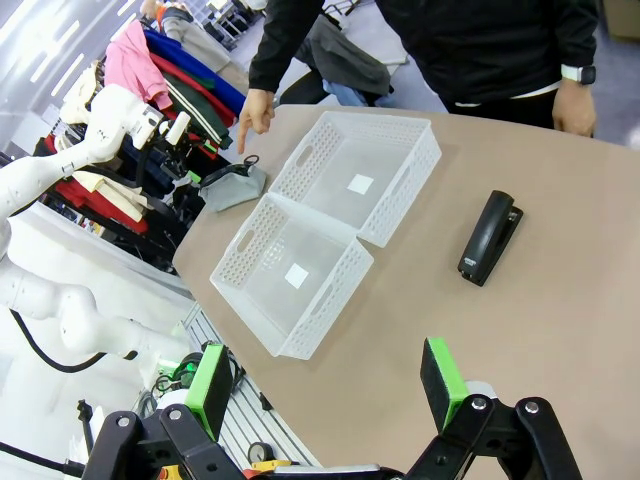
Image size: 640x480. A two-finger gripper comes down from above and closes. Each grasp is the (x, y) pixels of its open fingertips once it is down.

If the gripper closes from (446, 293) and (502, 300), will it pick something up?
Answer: No

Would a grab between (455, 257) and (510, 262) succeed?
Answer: Yes

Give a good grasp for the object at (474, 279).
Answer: [[469, 229], [514, 245]]

